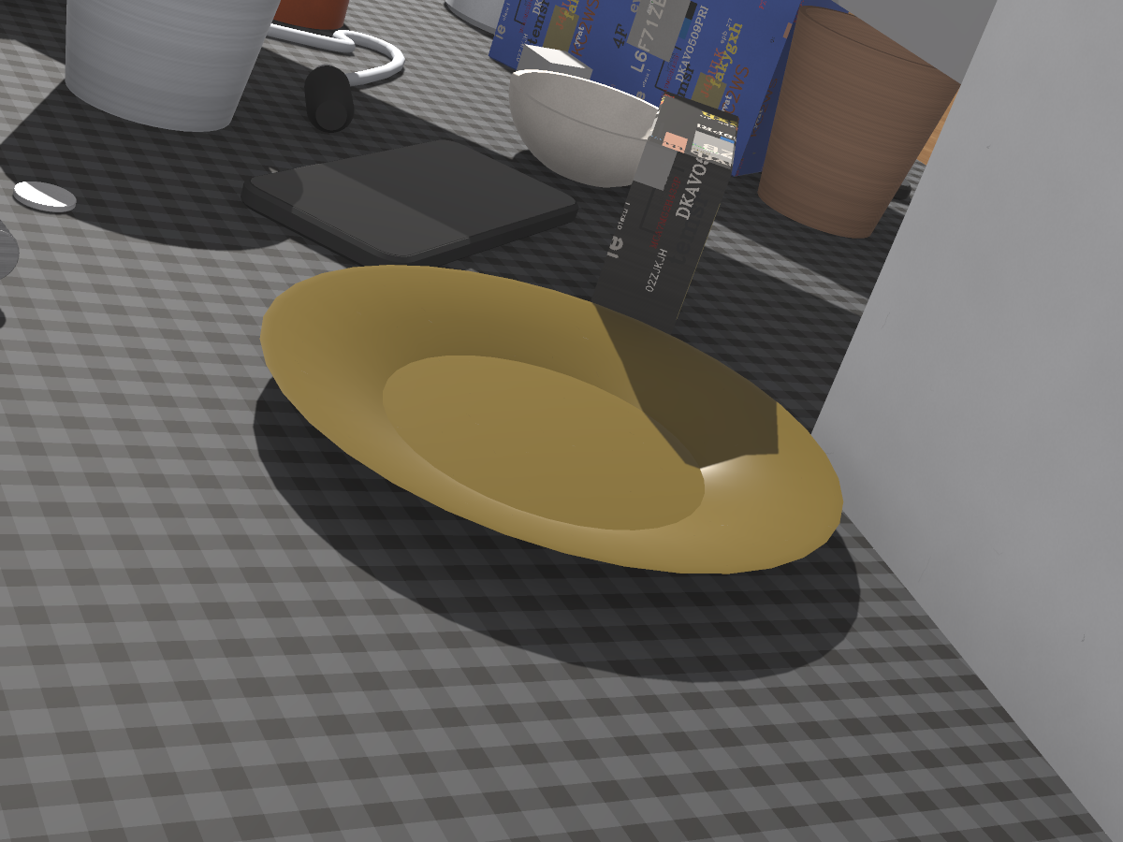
Input: With the gripper opened to 0.5 inches, will the box at <668, 211> fit between the fingers?
1: No
2: Yes
Output: 1
Input: The box at <668, 211> or the bowl at <577, 139>: which one is farther away from the camera?
1: the bowl
2: the box
Output: 1
